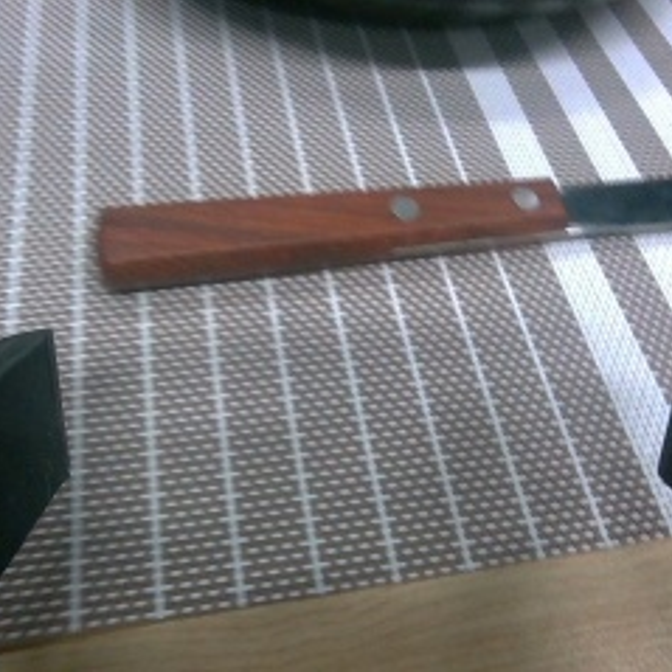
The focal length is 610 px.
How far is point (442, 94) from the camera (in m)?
0.163
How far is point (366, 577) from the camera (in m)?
0.102
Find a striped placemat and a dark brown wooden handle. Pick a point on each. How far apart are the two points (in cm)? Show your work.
Striped placemat: pixel (361, 425), depth ≈ 11.5 cm
Dark brown wooden handle: pixel (172, 243), depth ≈ 11.9 cm
Difference across the image ≈ 5.0 cm
Depth difference = 11.9 − 11.5 = 0.4 cm
Total distance = √(difference across the image² + depth difference²) = √(5.0² + 0.4²) = 5.0 cm
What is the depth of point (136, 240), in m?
0.119
